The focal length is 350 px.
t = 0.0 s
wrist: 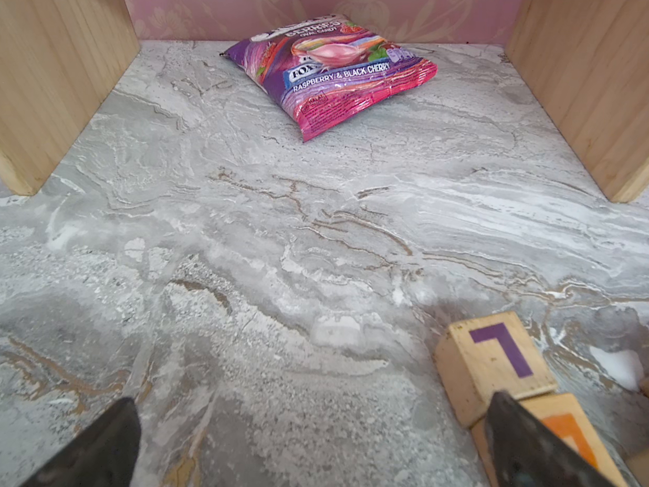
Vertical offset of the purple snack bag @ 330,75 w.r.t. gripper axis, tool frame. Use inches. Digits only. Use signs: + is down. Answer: -2.1
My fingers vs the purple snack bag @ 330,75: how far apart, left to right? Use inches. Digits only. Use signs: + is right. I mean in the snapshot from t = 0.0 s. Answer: +0.5
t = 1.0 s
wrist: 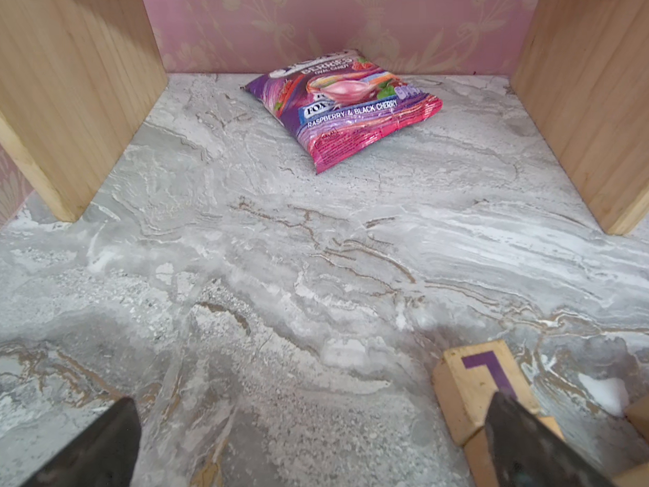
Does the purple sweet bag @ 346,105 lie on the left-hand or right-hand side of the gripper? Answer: right
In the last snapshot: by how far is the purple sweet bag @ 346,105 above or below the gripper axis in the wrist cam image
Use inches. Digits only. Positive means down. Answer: -1.2
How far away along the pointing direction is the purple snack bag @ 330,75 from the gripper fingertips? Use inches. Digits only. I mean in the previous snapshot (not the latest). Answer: 8.2
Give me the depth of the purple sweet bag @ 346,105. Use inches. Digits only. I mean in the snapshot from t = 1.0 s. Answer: 11.3
